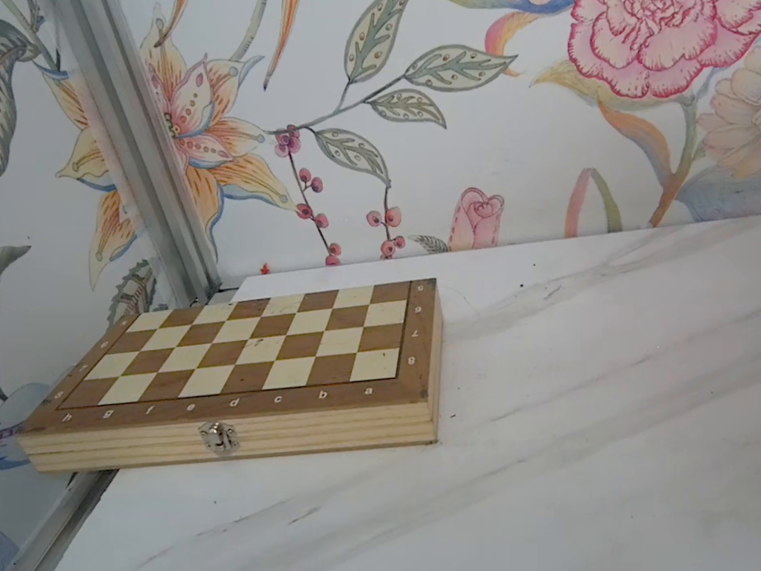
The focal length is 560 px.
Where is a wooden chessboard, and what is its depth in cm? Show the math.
Location: (296, 372)
Edge pixels: (53, 391), (438, 360)
Apparent size = sqrt((438 - 53)^2 + (391 - 360)^2) = 386 px
Real size: about 24.0 cm
Depth = focal length * real size / apparent size = 560 * 24.0 / 386 = 34.8 cm
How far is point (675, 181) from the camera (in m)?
0.483
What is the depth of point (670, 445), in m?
0.275
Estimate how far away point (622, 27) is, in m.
0.431
